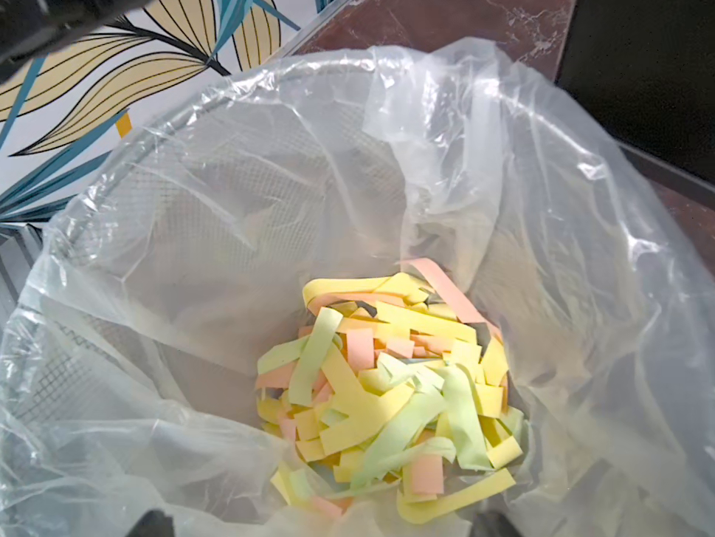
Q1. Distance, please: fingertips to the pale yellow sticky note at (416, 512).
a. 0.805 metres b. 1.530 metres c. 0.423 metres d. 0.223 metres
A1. d. 0.223 metres

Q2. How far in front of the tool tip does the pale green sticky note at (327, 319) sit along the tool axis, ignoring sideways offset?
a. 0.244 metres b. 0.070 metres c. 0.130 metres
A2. a. 0.244 metres

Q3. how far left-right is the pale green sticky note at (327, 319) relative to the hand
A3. right 0.004 metres

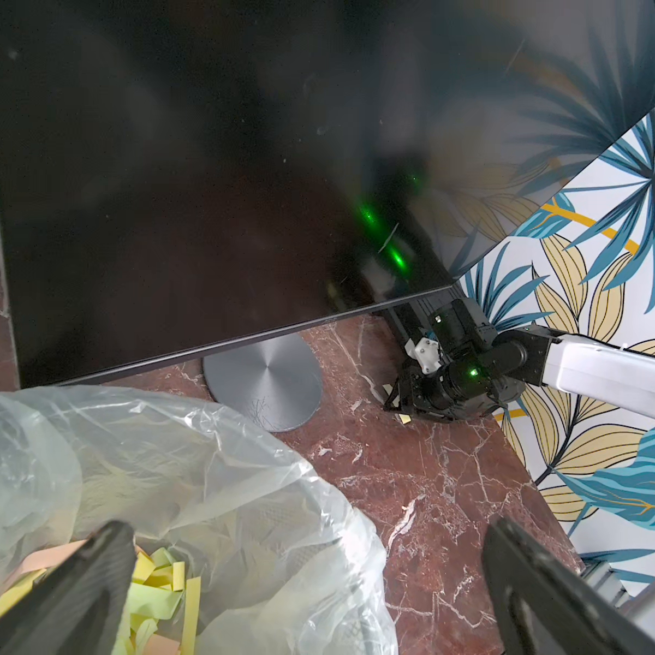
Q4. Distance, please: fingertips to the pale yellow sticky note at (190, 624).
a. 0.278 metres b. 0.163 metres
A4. a. 0.278 metres

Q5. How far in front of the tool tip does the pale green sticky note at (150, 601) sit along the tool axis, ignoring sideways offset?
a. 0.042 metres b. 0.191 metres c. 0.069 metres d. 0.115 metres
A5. d. 0.115 metres

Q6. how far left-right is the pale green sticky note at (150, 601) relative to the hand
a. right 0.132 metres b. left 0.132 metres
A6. b. left 0.132 metres

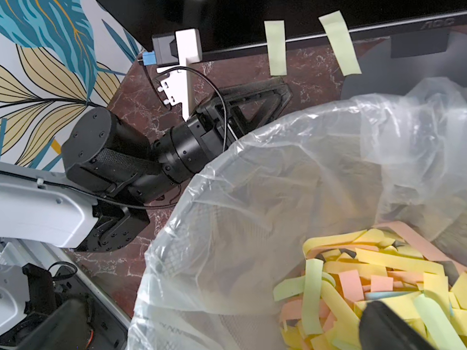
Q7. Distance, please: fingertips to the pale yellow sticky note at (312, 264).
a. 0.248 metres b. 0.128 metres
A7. a. 0.248 metres

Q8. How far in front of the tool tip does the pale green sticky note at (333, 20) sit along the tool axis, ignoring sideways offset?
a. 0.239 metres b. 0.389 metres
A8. a. 0.239 metres

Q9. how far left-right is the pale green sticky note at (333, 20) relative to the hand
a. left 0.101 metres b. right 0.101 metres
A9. b. right 0.101 metres

